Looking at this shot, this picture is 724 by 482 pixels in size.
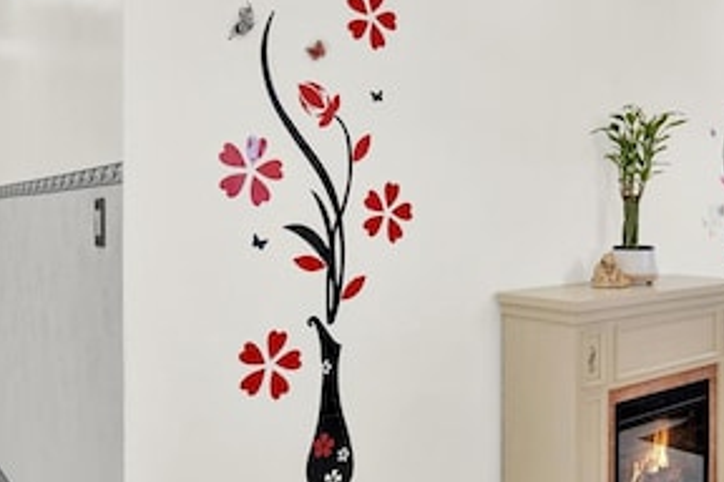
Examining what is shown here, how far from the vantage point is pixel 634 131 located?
304 cm

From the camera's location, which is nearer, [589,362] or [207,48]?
[207,48]

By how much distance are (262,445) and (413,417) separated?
55cm

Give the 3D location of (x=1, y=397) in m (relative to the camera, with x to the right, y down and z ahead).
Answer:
(-1.50, 0.66, 3.39)

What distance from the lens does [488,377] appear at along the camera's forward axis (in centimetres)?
269

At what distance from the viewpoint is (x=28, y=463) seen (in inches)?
115

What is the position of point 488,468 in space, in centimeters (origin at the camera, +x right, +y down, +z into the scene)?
(45, 80, 270)

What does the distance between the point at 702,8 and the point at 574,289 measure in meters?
1.71

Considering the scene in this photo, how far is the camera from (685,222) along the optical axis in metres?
3.49

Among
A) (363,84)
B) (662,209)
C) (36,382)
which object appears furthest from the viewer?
(662,209)

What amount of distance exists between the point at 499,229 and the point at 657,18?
54.5 inches

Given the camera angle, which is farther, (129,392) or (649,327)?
(649,327)

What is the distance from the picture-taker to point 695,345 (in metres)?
2.87

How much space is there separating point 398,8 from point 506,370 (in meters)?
1.29

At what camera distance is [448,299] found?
8.45ft

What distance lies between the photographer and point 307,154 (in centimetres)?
224

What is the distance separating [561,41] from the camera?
2.93 metres

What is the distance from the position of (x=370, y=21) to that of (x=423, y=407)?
1.24m

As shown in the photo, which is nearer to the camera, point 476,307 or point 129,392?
point 129,392

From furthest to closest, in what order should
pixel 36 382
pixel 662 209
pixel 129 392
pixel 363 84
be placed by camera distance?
pixel 662 209, pixel 36 382, pixel 363 84, pixel 129 392

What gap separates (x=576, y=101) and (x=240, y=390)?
1737 millimetres

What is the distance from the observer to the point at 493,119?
2698 millimetres

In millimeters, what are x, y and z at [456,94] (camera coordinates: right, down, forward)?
(325, -498, 2591)
